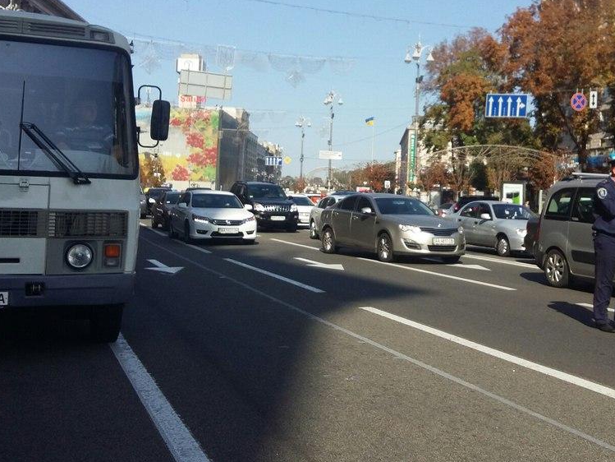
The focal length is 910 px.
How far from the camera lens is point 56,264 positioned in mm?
7470

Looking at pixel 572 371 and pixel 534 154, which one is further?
pixel 534 154

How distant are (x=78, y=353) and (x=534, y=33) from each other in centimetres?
3315

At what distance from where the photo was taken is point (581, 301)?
13160 mm

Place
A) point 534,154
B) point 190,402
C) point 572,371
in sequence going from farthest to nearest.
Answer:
point 534,154, point 572,371, point 190,402

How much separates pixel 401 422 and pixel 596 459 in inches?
52.3

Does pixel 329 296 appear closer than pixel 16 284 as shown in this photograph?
No

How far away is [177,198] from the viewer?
2960cm

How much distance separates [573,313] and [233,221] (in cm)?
1447

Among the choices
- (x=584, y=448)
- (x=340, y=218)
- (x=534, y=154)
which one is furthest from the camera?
(x=534, y=154)

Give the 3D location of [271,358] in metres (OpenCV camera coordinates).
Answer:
(-0.32, 1.12, 8.20)

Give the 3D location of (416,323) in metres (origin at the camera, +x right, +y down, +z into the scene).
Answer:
(1.26, 1.06, 10.51)

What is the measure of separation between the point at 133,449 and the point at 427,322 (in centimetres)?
574

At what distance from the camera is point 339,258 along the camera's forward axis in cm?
2082

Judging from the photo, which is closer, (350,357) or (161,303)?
(350,357)

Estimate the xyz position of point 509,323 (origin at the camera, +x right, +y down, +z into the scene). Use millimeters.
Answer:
(2379, 1086, 10646)

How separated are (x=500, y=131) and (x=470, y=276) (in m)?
41.7

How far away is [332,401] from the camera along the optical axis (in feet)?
21.7

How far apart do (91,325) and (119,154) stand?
1728 mm

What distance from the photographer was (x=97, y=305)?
7.83 m

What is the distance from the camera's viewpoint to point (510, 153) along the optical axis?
42.9 metres

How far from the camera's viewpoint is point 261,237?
99.8ft

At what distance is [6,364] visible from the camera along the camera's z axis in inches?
305
